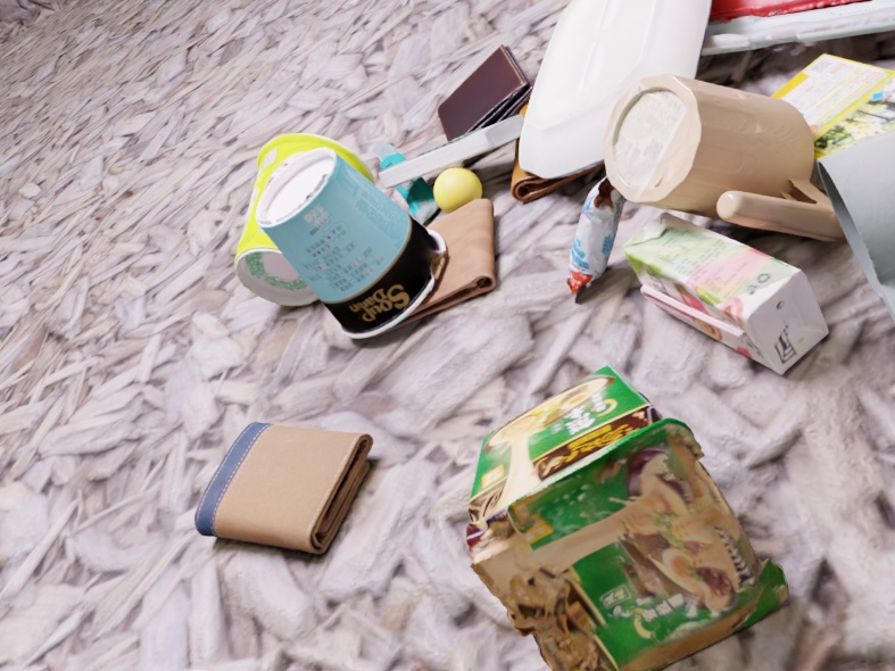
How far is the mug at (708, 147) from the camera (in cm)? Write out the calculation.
Opposite edges: (602, 150), (829, 201)
Real size across the line of sight: about 14.1 cm
Size in pixels = sqrt((829 - 602)^2 + (201 - 150)^2) = 233 px
Focal length: about 1040 px
Depth = focal length * real size / size in pixels = 1040 * 14.1 / 233 = 62.9 cm
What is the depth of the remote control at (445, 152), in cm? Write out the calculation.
Opposite edges: (378, 184), (523, 125)
Real size across the line of sight: about 13.3 cm
Size in pixels = sqrt((523 - 378)^2 + (184 - 125)^2) = 157 px
Depth = focal length * real size / size in pixels = 1040 * 13.3 / 157 = 88.1 cm
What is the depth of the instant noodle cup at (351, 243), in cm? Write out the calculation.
Opposite edges: (288, 159), (414, 312)
Real size across the line of sight: about 15.1 cm
Size in pixels = sqrt((414 - 288)^2 + (312 - 159)^2) = 198 px
Depth = focal length * real size / size in pixels = 1040 * 15.1 / 198 = 79.3 cm
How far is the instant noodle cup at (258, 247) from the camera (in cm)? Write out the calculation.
Opposite edges: (329, 138), (257, 295)
Real size across the line of sight: about 15.2 cm
Size in pixels = sqrt((329 - 257)^2 + (295 - 138)^2) = 173 px
Depth = focal length * real size / size in pixels = 1040 * 15.2 / 173 = 91.4 cm
